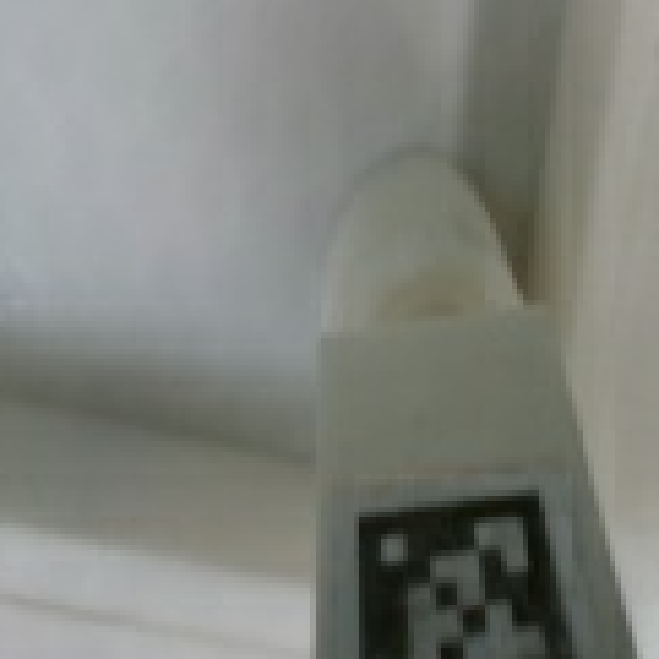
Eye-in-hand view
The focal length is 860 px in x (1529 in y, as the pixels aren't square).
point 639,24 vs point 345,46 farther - point 345,46
